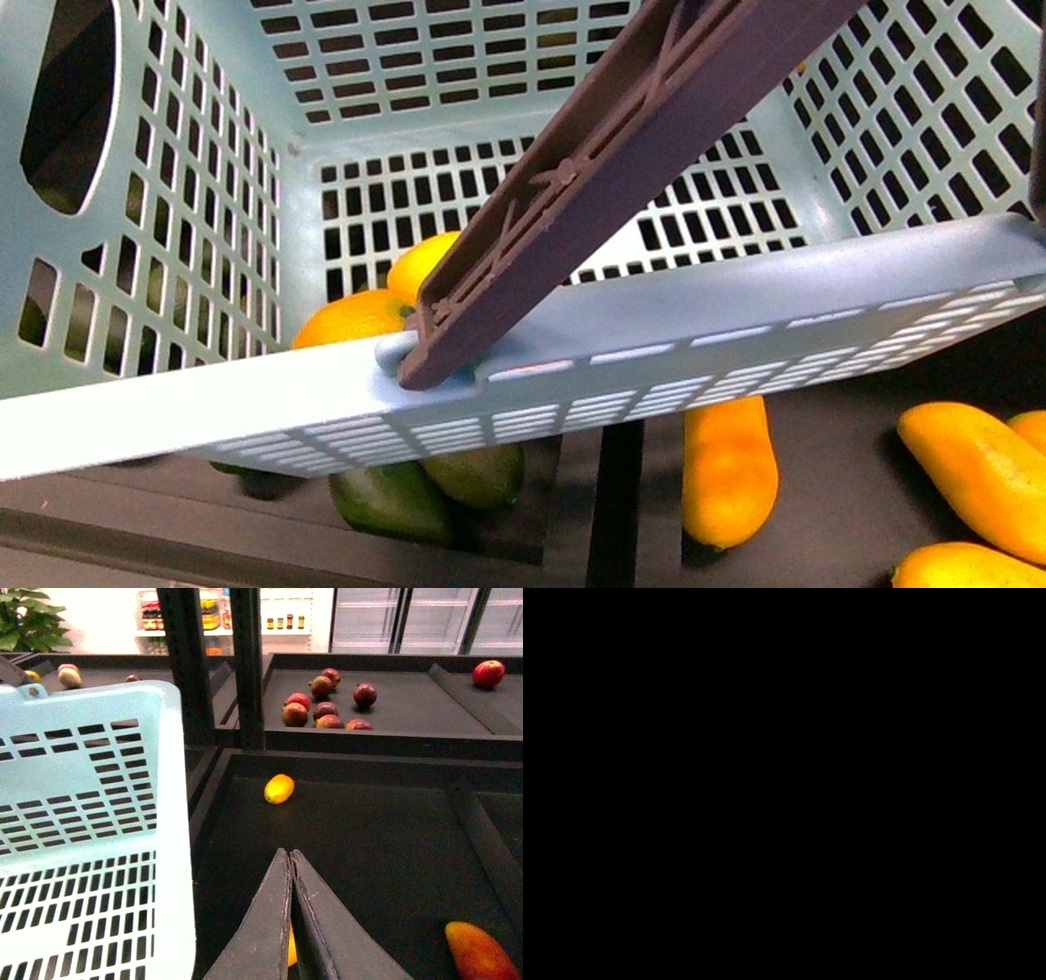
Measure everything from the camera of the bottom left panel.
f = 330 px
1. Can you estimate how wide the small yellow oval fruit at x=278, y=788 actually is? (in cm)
It measures about 8.3 cm.
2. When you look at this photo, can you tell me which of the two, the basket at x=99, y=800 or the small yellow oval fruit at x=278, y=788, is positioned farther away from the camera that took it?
The small yellow oval fruit.
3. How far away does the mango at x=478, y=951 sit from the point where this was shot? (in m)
Roughly 0.432 m.
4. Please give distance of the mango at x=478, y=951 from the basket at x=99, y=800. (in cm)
Approximately 51.9 cm.
